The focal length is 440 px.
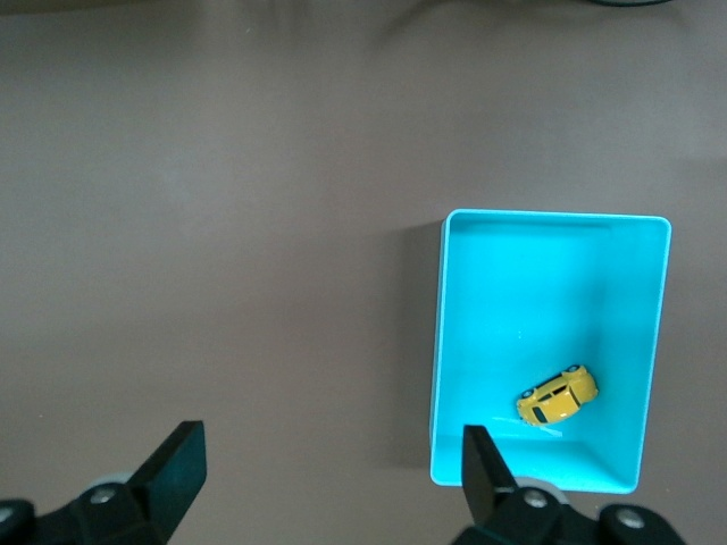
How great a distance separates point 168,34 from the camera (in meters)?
0.56

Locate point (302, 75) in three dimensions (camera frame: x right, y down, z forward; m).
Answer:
(-0.080, -0.252, 0.555)

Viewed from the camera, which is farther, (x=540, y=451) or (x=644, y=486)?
(x=644, y=486)

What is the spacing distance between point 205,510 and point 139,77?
1.994 feet

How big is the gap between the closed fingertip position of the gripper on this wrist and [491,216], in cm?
42.5

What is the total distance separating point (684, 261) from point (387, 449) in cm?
46.8

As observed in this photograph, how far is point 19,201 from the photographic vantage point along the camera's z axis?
1.933 ft

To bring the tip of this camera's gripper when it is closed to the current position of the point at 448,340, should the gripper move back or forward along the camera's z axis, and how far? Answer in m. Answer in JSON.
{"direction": "forward", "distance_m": 0.427}

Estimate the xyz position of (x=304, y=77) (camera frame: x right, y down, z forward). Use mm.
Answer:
(-77, -249, 555)

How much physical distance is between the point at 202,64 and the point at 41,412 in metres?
0.54

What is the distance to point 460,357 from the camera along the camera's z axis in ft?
1.95

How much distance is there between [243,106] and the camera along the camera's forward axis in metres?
0.56

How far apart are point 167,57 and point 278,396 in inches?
18.55

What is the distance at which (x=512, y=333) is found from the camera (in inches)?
23.13

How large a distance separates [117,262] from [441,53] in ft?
1.66

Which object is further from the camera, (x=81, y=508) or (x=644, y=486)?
(x=644, y=486)

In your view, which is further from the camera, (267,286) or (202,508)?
(202,508)

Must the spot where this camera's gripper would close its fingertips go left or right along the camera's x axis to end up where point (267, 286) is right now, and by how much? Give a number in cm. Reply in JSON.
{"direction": "left", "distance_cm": 12.2}

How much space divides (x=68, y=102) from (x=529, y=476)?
74.7 centimetres

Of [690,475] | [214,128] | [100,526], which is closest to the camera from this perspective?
[100,526]

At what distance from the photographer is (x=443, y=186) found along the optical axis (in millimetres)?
566

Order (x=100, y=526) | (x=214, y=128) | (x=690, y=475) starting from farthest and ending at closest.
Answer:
(x=690, y=475) > (x=214, y=128) > (x=100, y=526)

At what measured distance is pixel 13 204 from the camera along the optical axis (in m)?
0.59

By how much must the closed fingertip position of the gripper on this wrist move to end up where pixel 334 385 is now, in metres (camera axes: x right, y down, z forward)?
(-0.033, 0.093, 0.442)

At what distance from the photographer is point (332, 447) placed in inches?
24.35

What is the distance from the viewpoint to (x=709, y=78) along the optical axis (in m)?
0.54

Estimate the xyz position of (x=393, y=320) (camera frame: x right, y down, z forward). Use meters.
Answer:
(0.037, 0.062, 0.591)
